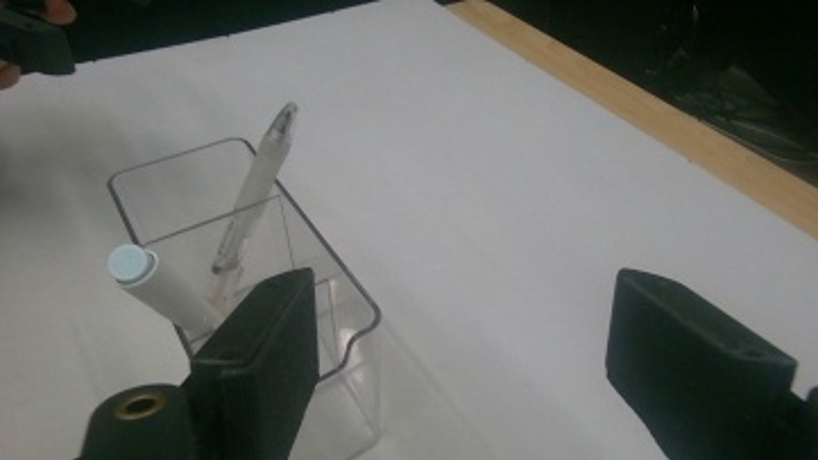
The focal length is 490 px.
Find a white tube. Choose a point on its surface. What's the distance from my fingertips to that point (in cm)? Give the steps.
Where the fingertips would meet: pixel (448, 300), depth ≈ 11.2 cm
White tube: pixel (148, 279), depth ≈ 13.1 cm
Forward = object depth − fingertip depth = 13.1 − 11.2 = 1.9 cm
Right of the fingertips ≈ -7.8 cm
Down from the fingertips ≈ -0.4 cm
Distance = √(forward² + right² + down²) = √(1.9² + (-7.8)² + (-0.4)²) = 8.0 cm
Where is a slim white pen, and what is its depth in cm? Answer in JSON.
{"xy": [275, 143], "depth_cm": 19.4}
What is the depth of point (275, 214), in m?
0.221
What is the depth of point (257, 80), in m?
0.463
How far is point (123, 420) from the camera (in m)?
0.062
